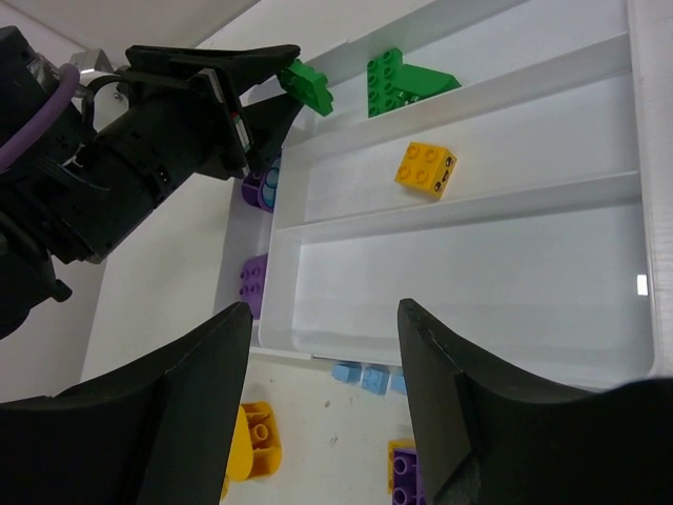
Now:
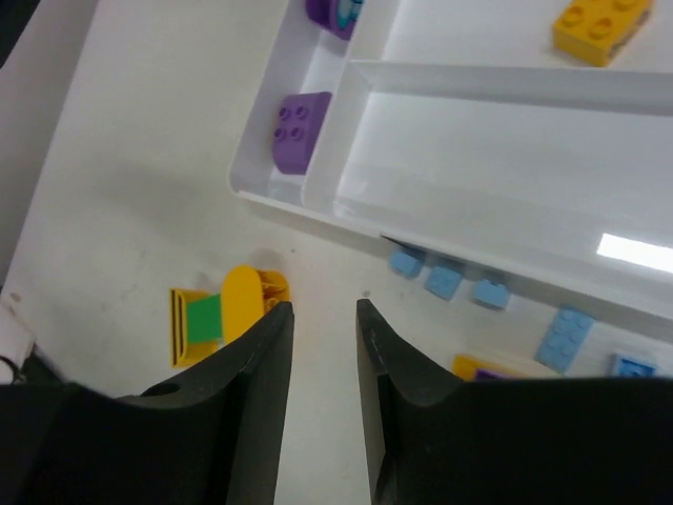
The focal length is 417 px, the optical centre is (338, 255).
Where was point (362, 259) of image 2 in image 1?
[319, 376]
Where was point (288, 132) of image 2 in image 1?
[249, 288]
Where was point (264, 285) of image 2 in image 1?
[249, 415]
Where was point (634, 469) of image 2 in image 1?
on the gripper
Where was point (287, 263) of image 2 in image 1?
[269, 392]
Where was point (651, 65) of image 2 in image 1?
[466, 190]
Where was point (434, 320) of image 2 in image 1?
[377, 414]
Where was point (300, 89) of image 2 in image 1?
[256, 253]
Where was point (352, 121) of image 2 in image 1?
[291, 270]
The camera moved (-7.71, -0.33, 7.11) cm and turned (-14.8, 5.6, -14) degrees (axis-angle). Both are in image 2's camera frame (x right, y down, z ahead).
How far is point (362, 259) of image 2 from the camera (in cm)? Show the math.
Same point in image 1: (319, 376)
Lens distortion: small
With the camera's turn undone = (319, 376) rotated by (14.8, -5.6, 14) degrees = (264, 254)
Shift in x = 264 − 362 = -98 px
Pixels from centre = 264 − 338 = -74 px
Depth = (focal length × move right − pixels from centre × move ahead) ÷ shift = (417 × (-7.71) − (-74) × 7.11) ÷ (-98) = (-3215.07 − (-526.14)) ÷ (-98) = -2688.93 ÷ (-98) = 27.4 cm
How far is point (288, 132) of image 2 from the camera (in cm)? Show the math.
Same point in image 1: (249, 288)
Lens distortion: small
With the camera's turn undone = (249, 288) rotated by (14.8, -5.6, 14) degrees = (211, 151)
Shift in x = 211 − 288 = -77 px
Pixels from centre = 211 − 338 = -127 px
Depth = (focal length × move right − pixels from centre × move ahead) ÷ shift = (417 × (-7.71) − (-127) × 7.11) ÷ (-77) = (-3215.07 − (-902.97)) ÷ (-77) = -2312.1 ÷ (-77) = 30.0 cm
